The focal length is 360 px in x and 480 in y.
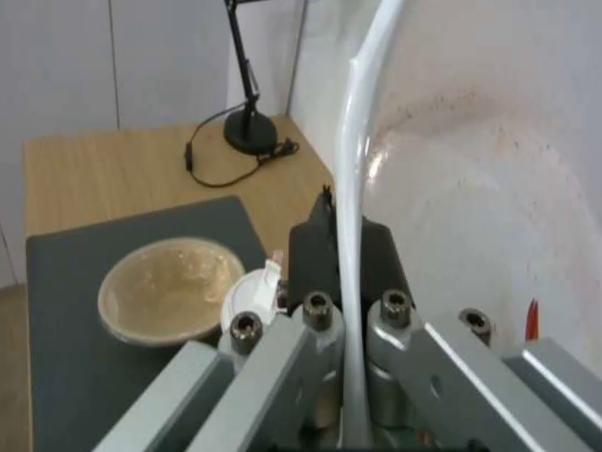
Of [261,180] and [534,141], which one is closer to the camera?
[534,141]

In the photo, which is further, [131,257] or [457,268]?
[131,257]

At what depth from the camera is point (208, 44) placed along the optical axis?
4.230 feet

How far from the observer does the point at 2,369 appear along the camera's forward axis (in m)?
1.196

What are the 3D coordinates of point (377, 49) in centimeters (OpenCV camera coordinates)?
(2.4, -4.1, 10.8)

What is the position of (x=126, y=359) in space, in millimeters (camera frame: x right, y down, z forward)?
(-262, 150, 535)

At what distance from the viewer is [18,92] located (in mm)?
1081

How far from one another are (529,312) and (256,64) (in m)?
1.154

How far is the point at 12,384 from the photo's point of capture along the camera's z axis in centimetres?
117.5

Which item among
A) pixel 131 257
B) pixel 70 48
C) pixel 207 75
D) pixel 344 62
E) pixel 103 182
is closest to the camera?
pixel 131 257

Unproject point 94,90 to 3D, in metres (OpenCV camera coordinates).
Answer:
(-0.695, -0.342, 1.183)

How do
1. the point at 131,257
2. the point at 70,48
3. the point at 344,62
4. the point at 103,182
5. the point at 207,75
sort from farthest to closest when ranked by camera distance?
1. the point at 207,75
2. the point at 70,48
3. the point at 344,62
4. the point at 103,182
5. the point at 131,257

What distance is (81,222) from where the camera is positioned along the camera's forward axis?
2.187ft

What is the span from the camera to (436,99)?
16.9cm

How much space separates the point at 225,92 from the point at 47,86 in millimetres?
591

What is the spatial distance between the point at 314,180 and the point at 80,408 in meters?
0.623

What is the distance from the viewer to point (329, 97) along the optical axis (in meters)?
0.953

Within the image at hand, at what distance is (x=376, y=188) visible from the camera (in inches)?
6.65

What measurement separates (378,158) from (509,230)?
0.078m

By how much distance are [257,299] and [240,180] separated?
1.577ft

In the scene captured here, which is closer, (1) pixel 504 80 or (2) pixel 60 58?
(1) pixel 504 80

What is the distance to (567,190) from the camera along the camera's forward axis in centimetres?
17.9

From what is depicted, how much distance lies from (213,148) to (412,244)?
793 millimetres
